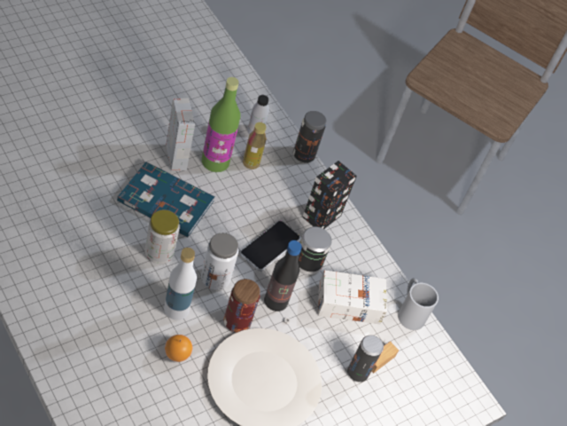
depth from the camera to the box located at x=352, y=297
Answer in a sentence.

From the viewpoint of this photo, the box located at x=352, y=297 is 7.9 feet away.

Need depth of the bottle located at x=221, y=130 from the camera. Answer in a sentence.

In camera coordinates, the bottle located at x=221, y=130 has a depth of 8.3 feet.

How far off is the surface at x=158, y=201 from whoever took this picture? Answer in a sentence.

The surface at x=158, y=201 has a depth from the camera of 8.3 feet.

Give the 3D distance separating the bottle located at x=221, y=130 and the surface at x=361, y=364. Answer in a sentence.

The bottle located at x=221, y=130 and the surface at x=361, y=364 sit about 2.2 feet from each other.

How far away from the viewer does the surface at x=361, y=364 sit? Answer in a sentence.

The estimated depth of the surface at x=361, y=364 from the camera is 7.5 feet.

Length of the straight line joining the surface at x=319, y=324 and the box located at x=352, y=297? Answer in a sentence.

The actual distance between the surface at x=319, y=324 and the box located at x=352, y=297 is close to 0.3 feet.

